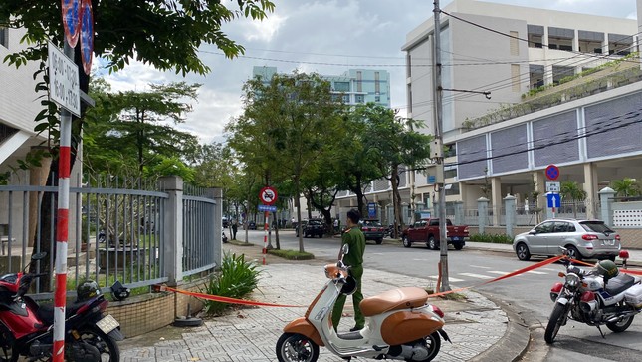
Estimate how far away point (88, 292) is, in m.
5.336
